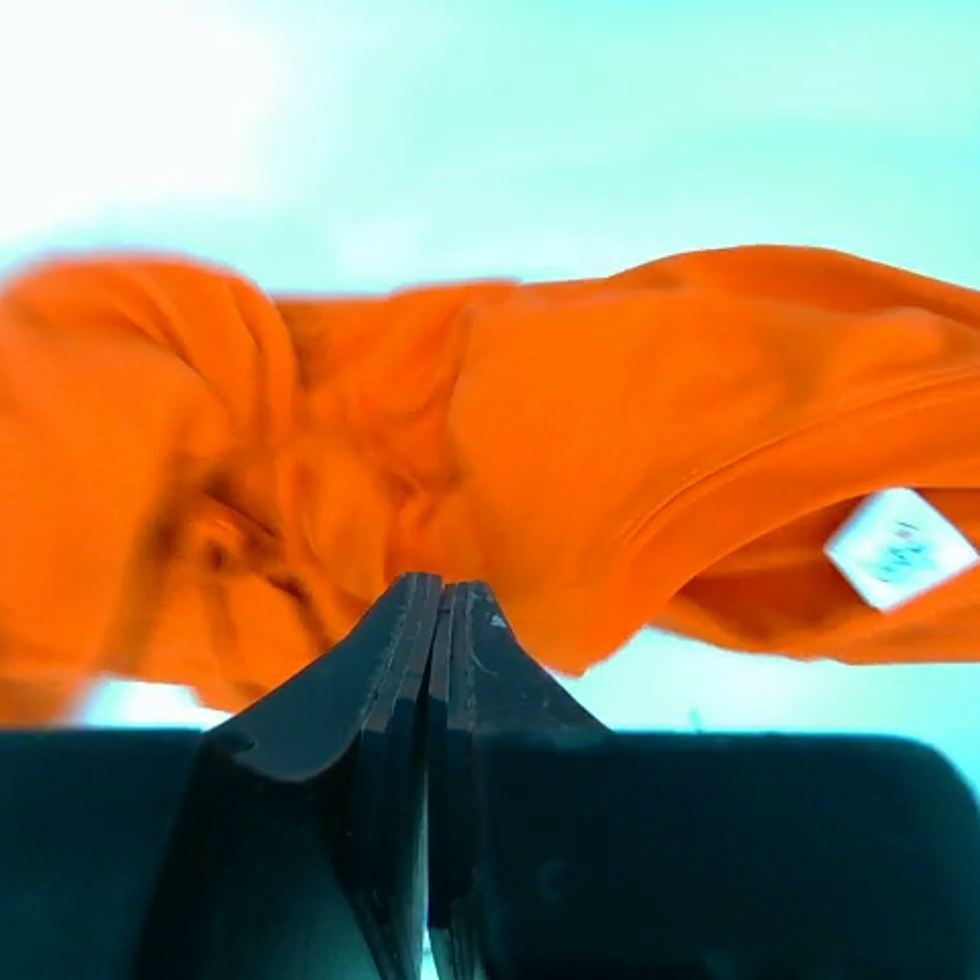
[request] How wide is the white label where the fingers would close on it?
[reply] roughly 2.7 centimetres
